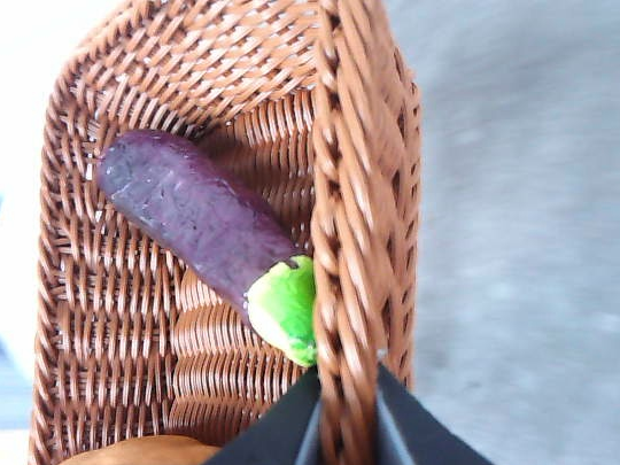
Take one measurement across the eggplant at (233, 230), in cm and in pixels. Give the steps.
Physical span ≈ 3.8 cm
Opposite edges: (196, 273), (261, 200)
Span in the image = √((261 - 196)² + (273 - 200)²) = 98 px
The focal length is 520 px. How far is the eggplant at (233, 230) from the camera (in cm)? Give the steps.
Distance from the camera = focal length · physical span / span in the image = 520 · 3.8 / 98 = 20.2 cm
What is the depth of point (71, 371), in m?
0.234
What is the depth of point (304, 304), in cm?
16.5
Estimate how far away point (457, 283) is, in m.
0.331
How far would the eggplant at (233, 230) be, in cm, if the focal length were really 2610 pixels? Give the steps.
Distance from the camera = focal length · physical span / span in the image = 2610 · 3.8 / 98 = 101.2 cm
